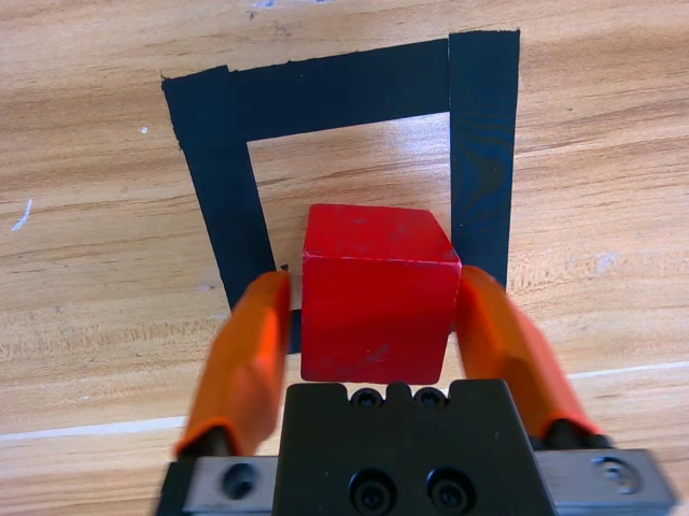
depth of the red cube near (377, 302) ... 11.0 centimetres
the black-taped rectangle near (355, 90) to pixel (364, 361) straight line ... 7.8 centimetres
measured distance the red cube near (377, 302) to pixel (560, 28) ... 9.2 centimetres
3D distance between pixel (668, 177) and pixel (635, 143) ... 1.8 centimetres
measured depth of pixel (545, 455) ... 7.2 centimetres
